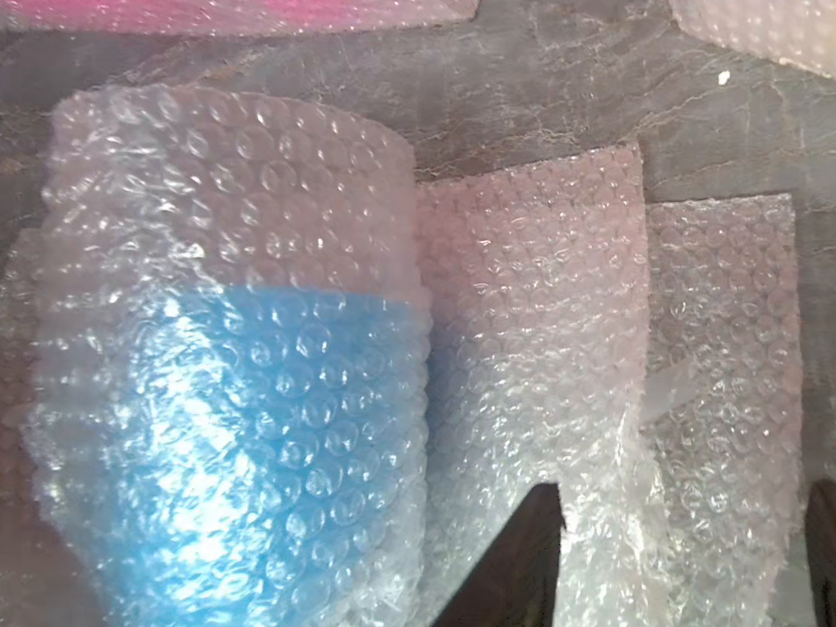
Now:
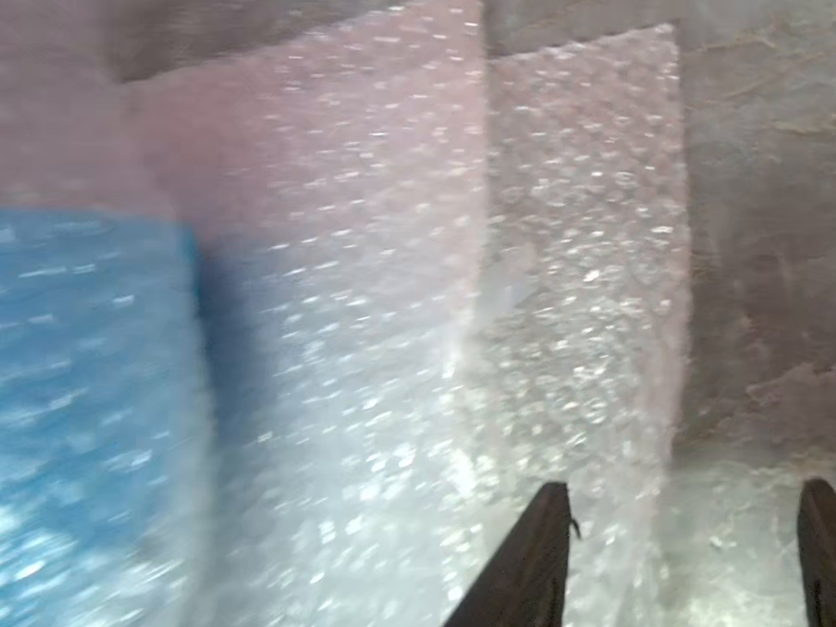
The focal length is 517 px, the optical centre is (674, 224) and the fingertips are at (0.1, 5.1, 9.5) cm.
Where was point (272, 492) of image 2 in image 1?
[461, 543]
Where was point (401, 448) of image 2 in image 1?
[568, 516]
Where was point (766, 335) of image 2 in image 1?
out of view
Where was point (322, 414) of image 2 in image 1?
[505, 479]
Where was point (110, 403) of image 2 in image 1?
[380, 446]
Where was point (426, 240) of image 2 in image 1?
[599, 344]
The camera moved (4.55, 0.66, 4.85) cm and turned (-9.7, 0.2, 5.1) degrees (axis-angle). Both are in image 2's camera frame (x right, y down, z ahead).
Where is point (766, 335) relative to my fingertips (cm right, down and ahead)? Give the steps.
Match in image 1: out of view, so can't triangulate
Depth ≈ 15.4 cm
Right of the camera ≈ 2.7 cm
Down from the camera ≈ 3.1 cm
From the fingertips = (right, down, depth) − fingertips = (2.7, 3.1, 15.4) − (0.1, 5.1, 9.5) = (2.6, -2.0, 5.9) cm
Would the fingertips close on that exact spot? no
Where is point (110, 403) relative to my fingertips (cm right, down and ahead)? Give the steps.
Match in image 1: (380, 446)
Lens distortion: small
Without the rotation = (380, 446) rotated by (9.7, -0.2, -5.1) degrees = (411, 372)
Shift in x = 411 − 110 = 301 px
Pixels from centre = 411 − 674 = -263 px
Depth = (focal length × move right − pixels from centre × move ahead) ÷ shift = (517 × 4.55 − (-263) × 4.85) ÷ 301 = (2352.35 − (-1275.55)) ÷ 301 = 3627.9 ÷ 301 = 12.1 cm
Right of the camera ≈ -13.3 cm
Down from the camera ≈ 3.9 cm
From the fingertips = (right, down, depth) − fingertips = (-13.3, 3.9, 12.1) − (0.1, 5.1, 9.5) = (-13.4, -1.2, 2.6) cm
Would the fingertips close on that exact spot? no
